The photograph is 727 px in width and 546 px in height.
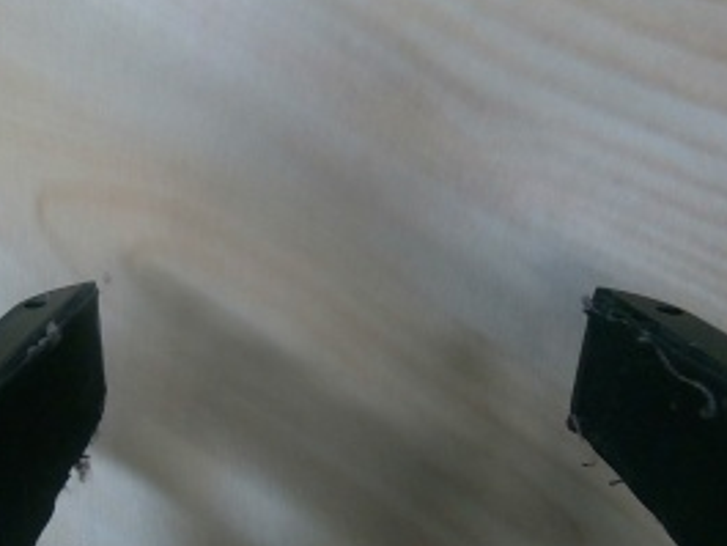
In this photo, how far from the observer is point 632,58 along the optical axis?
133mm

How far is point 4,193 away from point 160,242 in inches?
1.29

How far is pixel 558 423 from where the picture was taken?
0.124 meters

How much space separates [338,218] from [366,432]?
4.3 cm

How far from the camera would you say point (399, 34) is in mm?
125

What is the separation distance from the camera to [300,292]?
0.118 m

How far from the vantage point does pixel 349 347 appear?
11.8cm

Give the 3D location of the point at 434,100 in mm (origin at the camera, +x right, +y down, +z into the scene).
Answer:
(14, -35, 125)

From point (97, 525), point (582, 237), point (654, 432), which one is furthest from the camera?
point (582, 237)

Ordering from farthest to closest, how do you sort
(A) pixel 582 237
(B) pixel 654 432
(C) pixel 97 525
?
(A) pixel 582 237
(C) pixel 97 525
(B) pixel 654 432

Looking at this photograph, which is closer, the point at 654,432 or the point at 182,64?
the point at 654,432

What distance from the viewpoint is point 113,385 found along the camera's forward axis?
0.361ft

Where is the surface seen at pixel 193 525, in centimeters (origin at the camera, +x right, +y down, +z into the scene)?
(-3.3, 4.9, 11.0)

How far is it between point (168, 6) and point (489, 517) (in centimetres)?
12.1

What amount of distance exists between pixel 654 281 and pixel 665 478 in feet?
0.186

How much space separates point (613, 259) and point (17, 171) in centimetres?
12.1

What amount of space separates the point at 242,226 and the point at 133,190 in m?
0.023

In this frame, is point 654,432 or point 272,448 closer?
point 654,432

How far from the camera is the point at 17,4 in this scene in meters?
0.113

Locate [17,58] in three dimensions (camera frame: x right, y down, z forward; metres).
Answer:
(-0.070, -0.043, 0.112)

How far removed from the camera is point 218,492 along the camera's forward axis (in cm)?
11.2

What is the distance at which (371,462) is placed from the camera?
0.117 m
